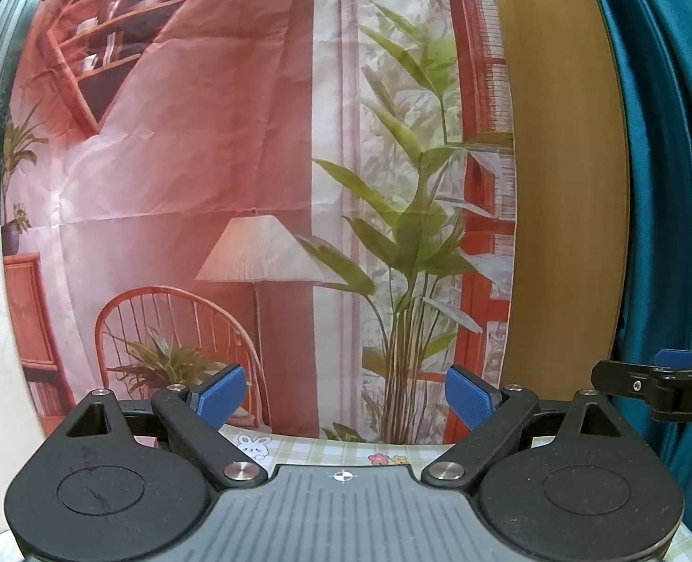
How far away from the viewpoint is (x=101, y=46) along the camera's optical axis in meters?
0.458

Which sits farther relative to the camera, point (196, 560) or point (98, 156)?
point (98, 156)

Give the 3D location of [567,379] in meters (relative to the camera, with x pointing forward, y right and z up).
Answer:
(0.607, 0.472, -0.209)

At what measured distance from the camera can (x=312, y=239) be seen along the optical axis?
22.98 inches

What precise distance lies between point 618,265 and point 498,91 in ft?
1.388

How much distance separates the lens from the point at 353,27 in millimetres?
472

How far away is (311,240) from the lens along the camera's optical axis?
22.98 inches

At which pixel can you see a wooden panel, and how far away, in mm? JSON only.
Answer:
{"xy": [564, 205], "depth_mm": 537}

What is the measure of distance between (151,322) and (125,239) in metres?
0.180

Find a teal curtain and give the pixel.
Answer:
[675,182]

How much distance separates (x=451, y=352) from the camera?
0.606 metres

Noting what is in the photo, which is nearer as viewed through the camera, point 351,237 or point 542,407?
point 542,407

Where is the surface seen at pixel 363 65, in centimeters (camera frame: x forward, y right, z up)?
(49.9, 2.8, 36.1)

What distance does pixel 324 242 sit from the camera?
0.583 meters

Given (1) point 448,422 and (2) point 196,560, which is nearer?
(2) point 196,560

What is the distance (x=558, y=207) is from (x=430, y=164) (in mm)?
256

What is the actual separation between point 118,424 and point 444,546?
77 millimetres

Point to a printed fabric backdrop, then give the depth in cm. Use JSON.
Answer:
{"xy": [258, 182], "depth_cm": 56.6}

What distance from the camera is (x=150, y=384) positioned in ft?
2.186

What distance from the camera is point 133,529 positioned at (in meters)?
0.037
